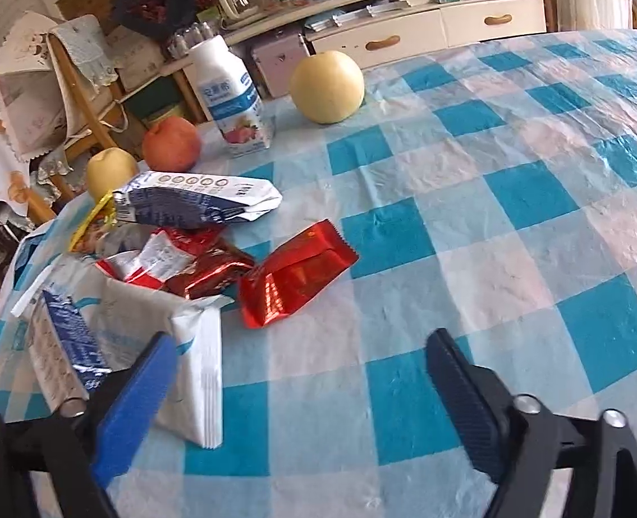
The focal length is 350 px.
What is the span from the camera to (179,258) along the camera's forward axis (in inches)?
10.76

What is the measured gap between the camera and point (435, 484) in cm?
12.6

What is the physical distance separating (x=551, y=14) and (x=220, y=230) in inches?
68.69

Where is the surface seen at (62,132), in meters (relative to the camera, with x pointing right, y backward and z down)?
(-1.159, -1.173, -0.562)

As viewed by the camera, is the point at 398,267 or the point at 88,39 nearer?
the point at 398,267

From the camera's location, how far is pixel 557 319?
0.496 ft

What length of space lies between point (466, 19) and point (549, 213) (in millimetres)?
1383

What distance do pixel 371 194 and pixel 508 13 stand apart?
148.4cm

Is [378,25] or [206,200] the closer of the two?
[206,200]

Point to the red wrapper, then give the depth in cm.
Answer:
(297,272), 20.7 cm

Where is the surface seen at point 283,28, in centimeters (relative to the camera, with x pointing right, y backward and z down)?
(-13.8, -121.3, -95.9)

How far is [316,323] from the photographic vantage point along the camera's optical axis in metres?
0.20

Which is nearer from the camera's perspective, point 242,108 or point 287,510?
point 287,510

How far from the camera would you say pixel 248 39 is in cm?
121.5

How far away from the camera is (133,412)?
0.247 ft

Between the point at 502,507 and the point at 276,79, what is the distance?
4.790 feet

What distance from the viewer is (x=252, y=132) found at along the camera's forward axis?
1.151ft

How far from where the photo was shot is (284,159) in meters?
0.34
